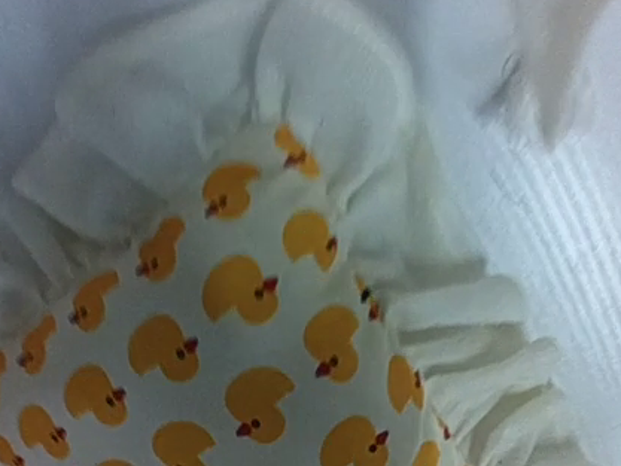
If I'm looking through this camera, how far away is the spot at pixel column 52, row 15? 13.8 centimeters
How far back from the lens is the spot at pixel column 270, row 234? 11.2 centimeters
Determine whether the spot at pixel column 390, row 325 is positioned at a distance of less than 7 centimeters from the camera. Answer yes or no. no
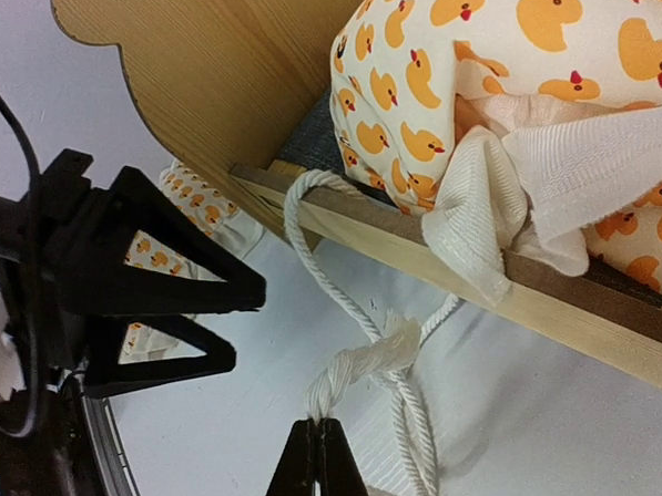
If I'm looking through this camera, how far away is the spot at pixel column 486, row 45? 8.2 centimeters
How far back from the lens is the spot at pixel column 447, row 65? 9.0 centimeters
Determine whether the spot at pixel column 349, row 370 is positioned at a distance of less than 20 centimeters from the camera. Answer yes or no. yes
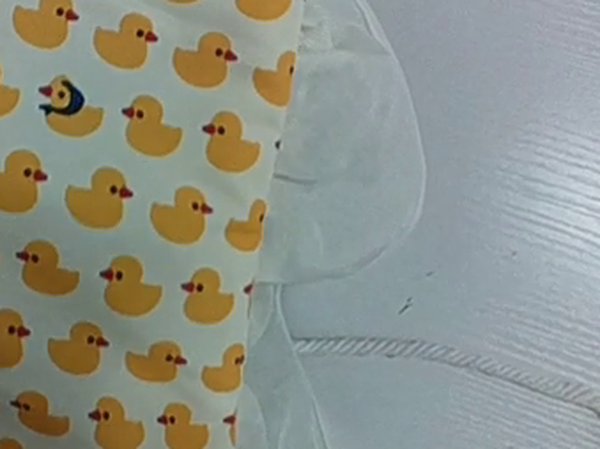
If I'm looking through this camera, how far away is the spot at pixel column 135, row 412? 16.1 centimeters
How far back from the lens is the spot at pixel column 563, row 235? 25.7 centimeters
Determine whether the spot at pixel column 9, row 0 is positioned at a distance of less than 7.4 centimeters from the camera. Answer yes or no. no
